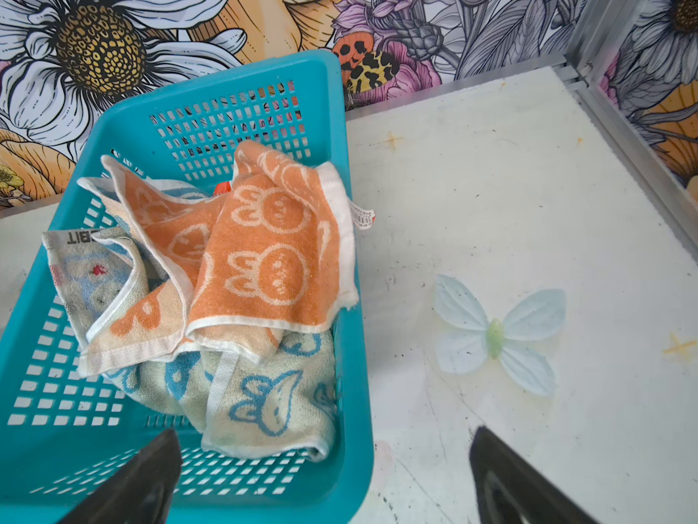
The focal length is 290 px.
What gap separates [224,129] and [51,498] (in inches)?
12.70

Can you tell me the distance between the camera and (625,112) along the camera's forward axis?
397 millimetres

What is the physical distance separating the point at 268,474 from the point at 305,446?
3.8cm

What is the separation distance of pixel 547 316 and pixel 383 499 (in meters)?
0.188

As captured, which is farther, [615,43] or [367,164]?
[615,43]

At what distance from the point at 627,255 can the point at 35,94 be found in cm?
64.7

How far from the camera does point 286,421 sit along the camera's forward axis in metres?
0.184

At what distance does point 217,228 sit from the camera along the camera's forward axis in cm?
23.6

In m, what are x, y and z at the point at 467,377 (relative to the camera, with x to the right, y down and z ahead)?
(0.095, 0.088, 0.242)

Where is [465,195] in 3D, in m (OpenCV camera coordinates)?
(0.119, -0.063, 0.319)

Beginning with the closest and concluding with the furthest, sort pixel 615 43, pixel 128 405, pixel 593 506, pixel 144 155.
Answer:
pixel 593 506
pixel 128 405
pixel 144 155
pixel 615 43

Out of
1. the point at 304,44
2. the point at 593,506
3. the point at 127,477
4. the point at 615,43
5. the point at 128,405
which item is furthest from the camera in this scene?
the point at 615,43

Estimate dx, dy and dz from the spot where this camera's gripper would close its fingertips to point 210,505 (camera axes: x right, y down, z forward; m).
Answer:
(-0.060, 0.058, 0.044)

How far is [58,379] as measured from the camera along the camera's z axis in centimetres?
21.0

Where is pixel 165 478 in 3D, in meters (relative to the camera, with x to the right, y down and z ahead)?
(-0.053, 0.058, 0.078)

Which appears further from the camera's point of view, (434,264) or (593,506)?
(434,264)

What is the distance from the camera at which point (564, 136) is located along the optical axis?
33.6 cm

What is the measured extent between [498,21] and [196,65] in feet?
1.193

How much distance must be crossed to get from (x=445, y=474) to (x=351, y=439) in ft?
0.394

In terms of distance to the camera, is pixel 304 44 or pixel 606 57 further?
pixel 606 57

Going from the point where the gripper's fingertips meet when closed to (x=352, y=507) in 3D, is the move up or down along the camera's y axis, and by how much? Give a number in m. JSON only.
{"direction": "down", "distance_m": 0.048}

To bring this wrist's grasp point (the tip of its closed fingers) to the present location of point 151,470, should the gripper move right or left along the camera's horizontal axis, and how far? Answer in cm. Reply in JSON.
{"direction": "left", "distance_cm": 4.3}

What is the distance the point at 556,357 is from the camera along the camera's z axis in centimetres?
24.2

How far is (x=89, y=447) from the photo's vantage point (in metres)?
0.214

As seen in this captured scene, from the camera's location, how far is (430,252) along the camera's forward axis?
0.296 meters

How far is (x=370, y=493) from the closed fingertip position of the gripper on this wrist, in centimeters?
16.5

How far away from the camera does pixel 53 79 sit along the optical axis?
32.8 centimetres
